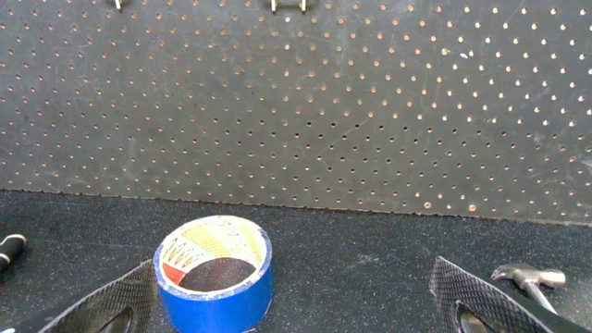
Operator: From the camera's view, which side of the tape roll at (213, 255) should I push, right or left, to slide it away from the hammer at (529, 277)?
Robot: right
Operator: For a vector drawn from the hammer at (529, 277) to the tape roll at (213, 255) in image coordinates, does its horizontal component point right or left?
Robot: left
